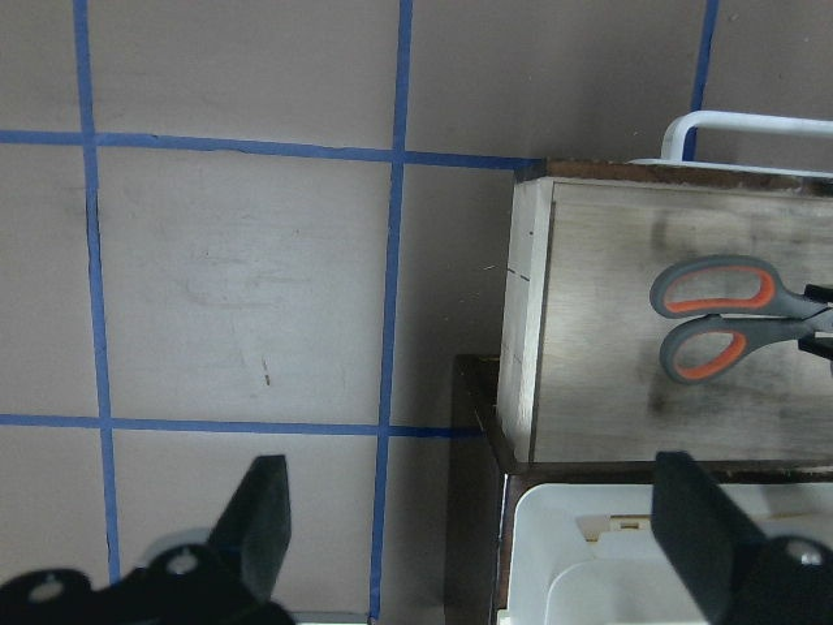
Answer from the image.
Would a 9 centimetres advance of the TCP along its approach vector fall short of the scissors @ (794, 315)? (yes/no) Yes.
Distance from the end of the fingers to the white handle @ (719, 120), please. 28.6 centimetres.
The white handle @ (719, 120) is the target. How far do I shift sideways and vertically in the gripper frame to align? Right: 15.1 centimetres; up: 10.6 centimetres.
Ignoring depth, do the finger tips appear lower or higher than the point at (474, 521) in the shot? Higher.
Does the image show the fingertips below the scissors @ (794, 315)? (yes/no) Yes.
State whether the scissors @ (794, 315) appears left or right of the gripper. Right.
